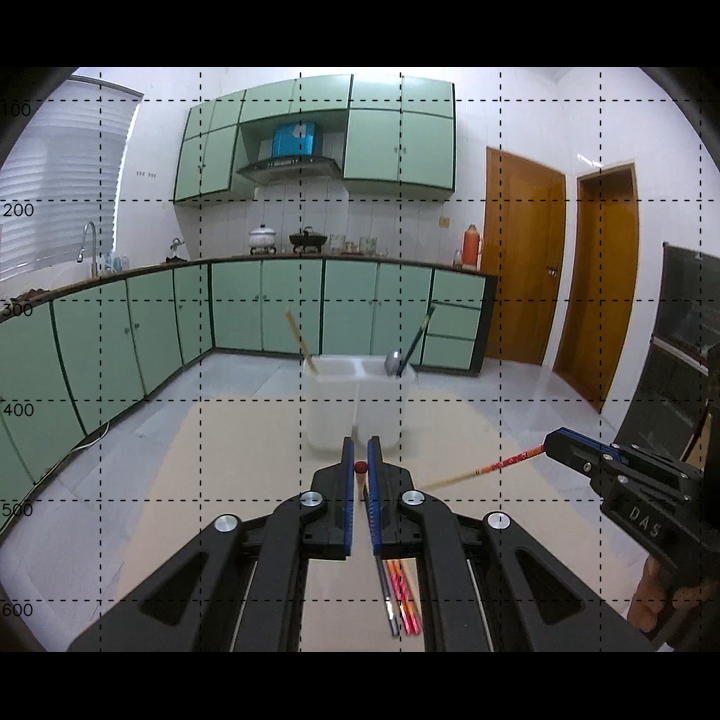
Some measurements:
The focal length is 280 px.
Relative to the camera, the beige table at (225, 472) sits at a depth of 328 mm.
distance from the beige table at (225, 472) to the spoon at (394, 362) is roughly 293 mm
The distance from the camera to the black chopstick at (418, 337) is 407 mm.
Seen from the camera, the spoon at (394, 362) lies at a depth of 414 mm.
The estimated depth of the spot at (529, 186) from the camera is 1711 mm.
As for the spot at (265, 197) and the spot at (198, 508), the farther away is the spot at (265, 197).
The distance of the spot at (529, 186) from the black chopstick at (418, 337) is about 2550 mm.
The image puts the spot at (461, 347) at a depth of 1868 mm.
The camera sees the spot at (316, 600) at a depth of 187 mm.
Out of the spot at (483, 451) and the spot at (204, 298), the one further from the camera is the spot at (204, 298).
